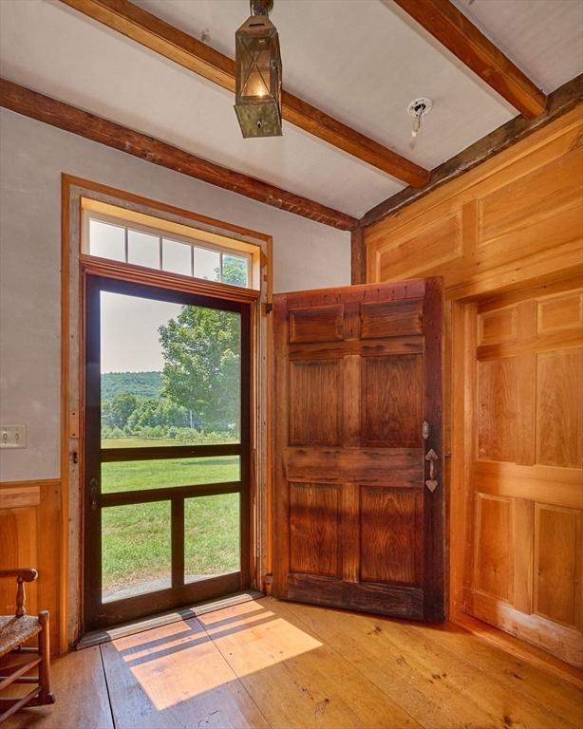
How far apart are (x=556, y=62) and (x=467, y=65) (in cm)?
46

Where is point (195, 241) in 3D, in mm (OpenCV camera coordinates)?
(-669, -854, 2693)

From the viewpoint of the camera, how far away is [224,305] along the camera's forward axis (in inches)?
111

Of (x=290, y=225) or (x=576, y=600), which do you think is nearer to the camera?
(x=576, y=600)

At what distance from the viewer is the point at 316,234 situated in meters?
3.16

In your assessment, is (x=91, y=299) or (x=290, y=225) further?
(x=290, y=225)

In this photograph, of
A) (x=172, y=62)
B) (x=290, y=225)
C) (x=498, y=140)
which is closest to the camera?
(x=172, y=62)

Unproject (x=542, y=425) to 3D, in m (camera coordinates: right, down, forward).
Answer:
(1.40, 0.34, 2.17)

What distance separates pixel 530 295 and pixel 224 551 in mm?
2587

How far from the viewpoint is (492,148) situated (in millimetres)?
2289

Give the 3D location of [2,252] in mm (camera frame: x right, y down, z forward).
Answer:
(-1486, -578, 1994)

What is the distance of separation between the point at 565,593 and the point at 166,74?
3.33 metres

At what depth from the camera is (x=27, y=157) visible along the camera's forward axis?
2.07 metres

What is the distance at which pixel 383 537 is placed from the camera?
98.0 inches

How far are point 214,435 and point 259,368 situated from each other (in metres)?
0.57

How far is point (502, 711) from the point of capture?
1657 millimetres

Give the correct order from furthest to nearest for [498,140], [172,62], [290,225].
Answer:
[290,225] > [498,140] > [172,62]

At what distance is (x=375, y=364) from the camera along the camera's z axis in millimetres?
2570

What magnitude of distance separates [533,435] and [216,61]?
99.0 inches

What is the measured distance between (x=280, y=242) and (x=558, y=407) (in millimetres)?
2119

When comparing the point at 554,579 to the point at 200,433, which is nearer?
the point at 554,579

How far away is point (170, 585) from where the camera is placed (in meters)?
2.52

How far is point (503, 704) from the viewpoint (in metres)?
1.70
